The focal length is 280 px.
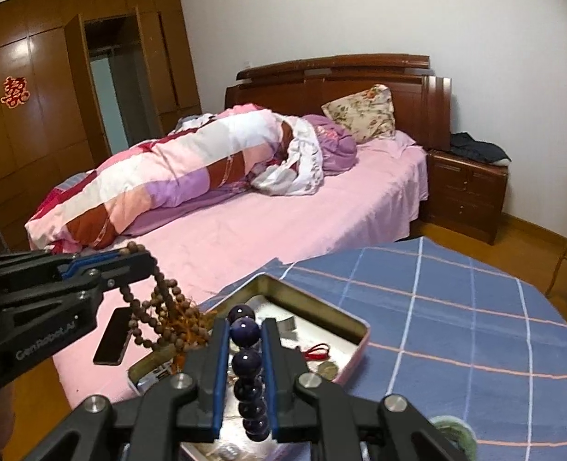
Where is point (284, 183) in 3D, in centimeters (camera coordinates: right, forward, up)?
(0.6, 105.4, 17.7)

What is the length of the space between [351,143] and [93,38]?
3.244 meters

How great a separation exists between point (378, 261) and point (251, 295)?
0.649 feet

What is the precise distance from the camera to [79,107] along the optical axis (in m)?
1.967

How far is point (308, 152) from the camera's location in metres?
1.161

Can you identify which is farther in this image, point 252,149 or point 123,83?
point 123,83

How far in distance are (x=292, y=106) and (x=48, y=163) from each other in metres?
2.232

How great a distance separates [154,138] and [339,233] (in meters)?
2.726

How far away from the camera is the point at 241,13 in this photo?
215.3 cm

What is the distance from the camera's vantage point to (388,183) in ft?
3.776

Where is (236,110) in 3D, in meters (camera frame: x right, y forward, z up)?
(-0.174, 1.063, 0.487)

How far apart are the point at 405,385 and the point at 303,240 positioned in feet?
1.853

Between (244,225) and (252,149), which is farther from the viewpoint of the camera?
(252,149)

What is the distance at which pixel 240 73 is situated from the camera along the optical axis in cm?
241.4

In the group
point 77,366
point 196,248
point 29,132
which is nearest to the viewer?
point 77,366

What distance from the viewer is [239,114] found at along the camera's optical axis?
105.0 centimetres

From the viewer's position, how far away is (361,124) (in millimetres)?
1603

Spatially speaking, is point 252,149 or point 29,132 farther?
point 29,132

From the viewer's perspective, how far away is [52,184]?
1.949 meters

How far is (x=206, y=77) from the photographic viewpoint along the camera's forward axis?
285.2 centimetres

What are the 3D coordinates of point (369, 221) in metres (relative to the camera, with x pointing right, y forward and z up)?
(0.300, 0.958, 0.036)

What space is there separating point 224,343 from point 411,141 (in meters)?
1.842

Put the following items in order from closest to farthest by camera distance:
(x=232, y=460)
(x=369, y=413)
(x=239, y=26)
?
(x=369, y=413) < (x=232, y=460) < (x=239, y=26)
